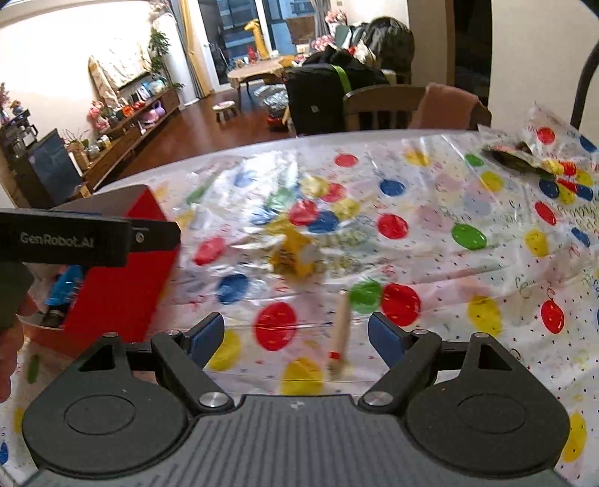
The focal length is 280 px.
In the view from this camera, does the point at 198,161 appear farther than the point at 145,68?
No

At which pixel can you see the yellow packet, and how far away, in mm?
(294, 255), 294 mm

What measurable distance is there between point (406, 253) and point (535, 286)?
0.549ft

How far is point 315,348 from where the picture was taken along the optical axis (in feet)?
0.815

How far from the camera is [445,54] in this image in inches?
56.52

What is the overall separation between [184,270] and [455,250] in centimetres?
33.9

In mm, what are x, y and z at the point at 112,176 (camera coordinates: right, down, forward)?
(-1957, -792, 2451)

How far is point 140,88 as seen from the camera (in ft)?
10.046

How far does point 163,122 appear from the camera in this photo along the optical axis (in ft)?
11.665

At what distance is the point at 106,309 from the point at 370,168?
0.422 metres

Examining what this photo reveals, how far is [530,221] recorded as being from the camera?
0.944 ft

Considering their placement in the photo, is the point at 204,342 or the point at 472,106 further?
the point at 472,106

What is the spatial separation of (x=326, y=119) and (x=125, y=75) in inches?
117.17

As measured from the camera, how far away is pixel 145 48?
9.578ft

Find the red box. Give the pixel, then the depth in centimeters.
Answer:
[120, 285], 25.5 centimeters

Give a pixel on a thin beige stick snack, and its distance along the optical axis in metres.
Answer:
[340,330], 0.254 metres

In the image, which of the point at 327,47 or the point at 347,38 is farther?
the point at 347,38

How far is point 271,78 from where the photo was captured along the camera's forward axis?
116.68 inches

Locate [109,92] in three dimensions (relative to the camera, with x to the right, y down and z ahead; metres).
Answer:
(-2.223, -1.888, 2.388)
